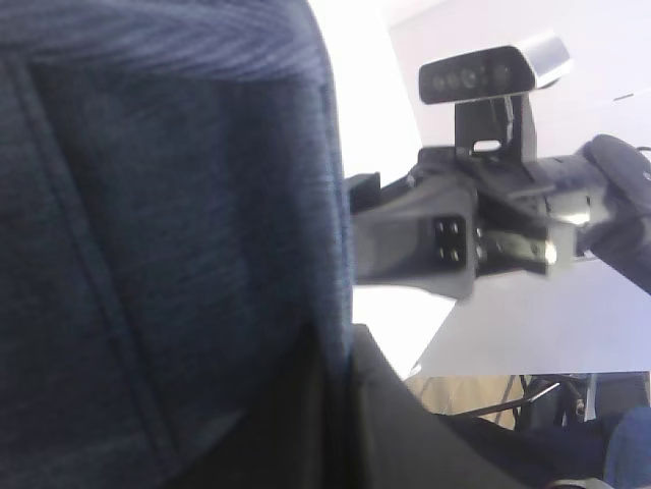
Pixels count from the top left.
Q1. How far is the point at (346,46) from where the picture was taken?
(A) 25 inches
(B) 113 inches
(C) 53 inches
(D) 12 inches
A1. (A) 25 inches

Q2. I'd like the distance from the camera to the point at (102,367).
(A) 2 inches
(B) 4 inches
(C) 1 inch
A2. (B) 4 inches

Q3. Give me the depth of the point at (265,392).
(A) 2 inches
(B) 3 inches
A3. (B) 3 inches

